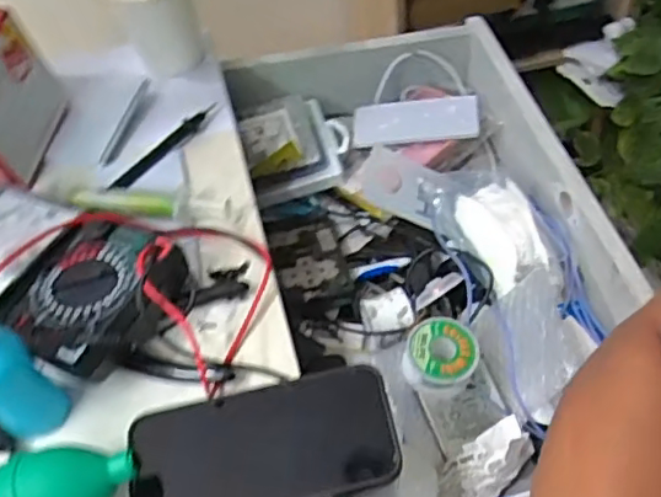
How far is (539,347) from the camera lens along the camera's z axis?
0.494 metres

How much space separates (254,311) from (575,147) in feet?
3.269

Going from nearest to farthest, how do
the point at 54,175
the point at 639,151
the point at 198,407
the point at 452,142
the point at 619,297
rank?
the point at 198,407 → the point at 619,297 → the point at 54,175 → the point at 452,142 → the point at 639,151

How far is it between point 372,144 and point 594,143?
0.727 meters

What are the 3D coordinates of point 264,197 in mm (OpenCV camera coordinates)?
(-57, -45, 657)

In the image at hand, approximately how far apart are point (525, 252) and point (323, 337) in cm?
17.7

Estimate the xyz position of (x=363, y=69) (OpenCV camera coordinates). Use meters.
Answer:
(0.034, -0.174, 0.708)

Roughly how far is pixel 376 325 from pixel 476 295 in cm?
8.4

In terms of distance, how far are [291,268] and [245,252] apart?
0.332ft

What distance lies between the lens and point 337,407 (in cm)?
42.0

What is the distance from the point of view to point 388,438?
403 millimetres

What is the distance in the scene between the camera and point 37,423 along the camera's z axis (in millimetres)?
439

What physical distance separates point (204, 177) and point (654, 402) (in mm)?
359

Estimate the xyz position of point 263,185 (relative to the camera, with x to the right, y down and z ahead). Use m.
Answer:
(-0.057, -0.055, 0.652)

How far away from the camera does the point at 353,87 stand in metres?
0.731

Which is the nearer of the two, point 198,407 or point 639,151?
point 198,407

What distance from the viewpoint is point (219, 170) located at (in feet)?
1.836

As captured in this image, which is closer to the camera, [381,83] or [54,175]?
[54,175]

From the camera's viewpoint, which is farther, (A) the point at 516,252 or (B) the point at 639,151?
(B) the point at 639,151

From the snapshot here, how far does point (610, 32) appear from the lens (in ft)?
3.557

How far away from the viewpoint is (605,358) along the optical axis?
401 millimetres

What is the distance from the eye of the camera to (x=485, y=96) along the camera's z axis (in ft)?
2.260

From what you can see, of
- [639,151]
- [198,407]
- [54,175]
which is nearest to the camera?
[198,407]
